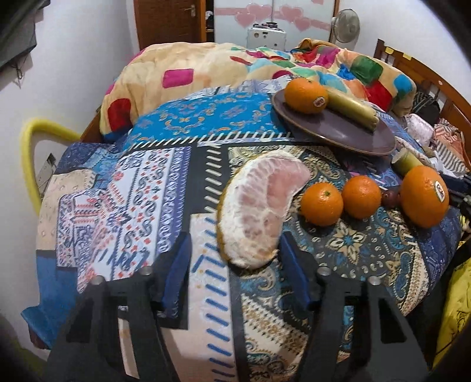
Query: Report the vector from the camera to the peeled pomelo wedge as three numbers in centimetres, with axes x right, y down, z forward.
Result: (1.4, 0.7, 12.5)
